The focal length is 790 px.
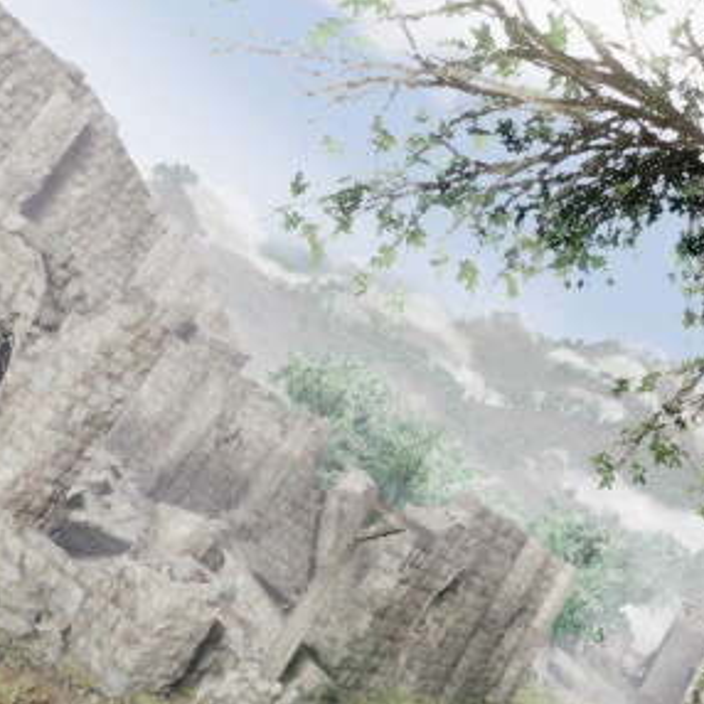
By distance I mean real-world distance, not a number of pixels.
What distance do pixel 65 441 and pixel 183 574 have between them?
13.2 ft

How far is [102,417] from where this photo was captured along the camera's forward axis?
16.8 metres

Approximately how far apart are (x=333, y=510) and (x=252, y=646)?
11936mm

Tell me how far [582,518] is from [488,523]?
1635cm

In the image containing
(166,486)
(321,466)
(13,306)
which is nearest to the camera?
(13,306)

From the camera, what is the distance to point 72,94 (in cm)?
3081

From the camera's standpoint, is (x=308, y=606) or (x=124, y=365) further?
(x=124, y=365)

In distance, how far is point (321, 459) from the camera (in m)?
31.1

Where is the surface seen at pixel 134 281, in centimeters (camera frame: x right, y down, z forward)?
(-881, -279, 3540)

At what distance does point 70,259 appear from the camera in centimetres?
2161

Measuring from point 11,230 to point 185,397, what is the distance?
16022mm

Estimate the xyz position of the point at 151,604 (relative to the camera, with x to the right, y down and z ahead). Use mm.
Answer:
(-3124, 4122, 13242)

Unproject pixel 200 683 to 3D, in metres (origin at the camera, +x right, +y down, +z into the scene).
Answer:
(-2.69, 6.17, 14.93)

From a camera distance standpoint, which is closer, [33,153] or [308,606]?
[308,606]

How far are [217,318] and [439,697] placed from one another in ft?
80.0

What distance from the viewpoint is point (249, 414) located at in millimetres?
32895

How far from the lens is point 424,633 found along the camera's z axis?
22.4m

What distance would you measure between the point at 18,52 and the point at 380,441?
22.5m

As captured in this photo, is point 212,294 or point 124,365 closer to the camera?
point 124,365

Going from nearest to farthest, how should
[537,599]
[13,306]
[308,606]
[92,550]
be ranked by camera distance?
1. [308,606]
2. [13,306]
3. [92,550]
4. [537,599]

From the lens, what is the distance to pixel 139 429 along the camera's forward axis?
35.3 meters

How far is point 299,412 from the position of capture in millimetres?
31071

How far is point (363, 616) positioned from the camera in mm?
19003
